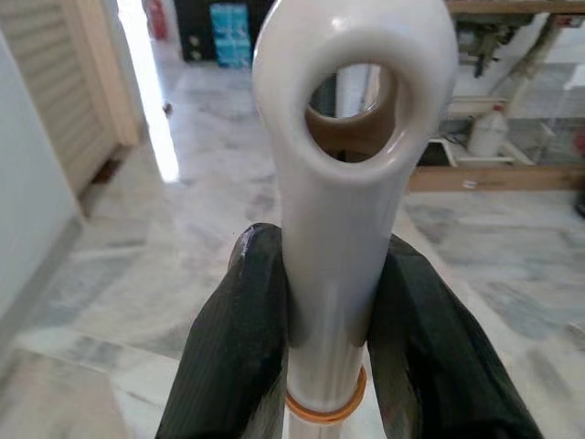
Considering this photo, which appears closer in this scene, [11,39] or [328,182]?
[328,182]

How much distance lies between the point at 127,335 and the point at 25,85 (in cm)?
77.6

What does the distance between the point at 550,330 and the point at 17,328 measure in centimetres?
146.9

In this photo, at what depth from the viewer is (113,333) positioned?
101.2 cm

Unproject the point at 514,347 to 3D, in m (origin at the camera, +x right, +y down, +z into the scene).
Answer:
(0.579, 0.345, 0.998)

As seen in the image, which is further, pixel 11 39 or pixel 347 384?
pixel 11 39

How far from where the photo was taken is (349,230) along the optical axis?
6.4 centimetres

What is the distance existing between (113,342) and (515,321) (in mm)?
1119

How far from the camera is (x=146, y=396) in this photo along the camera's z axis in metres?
0.88

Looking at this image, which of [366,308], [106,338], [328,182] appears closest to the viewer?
[328,182]

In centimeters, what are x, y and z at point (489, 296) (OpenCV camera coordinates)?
(58.6, 24.0, 114.0)

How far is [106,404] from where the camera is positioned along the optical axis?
868mm

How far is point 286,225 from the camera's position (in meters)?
0.07

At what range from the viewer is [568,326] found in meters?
1.05

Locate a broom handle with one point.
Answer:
(352, 137)

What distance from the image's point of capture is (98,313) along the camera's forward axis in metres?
1.06

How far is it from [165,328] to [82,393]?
23.5 cm

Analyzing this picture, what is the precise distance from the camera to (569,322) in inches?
42.08
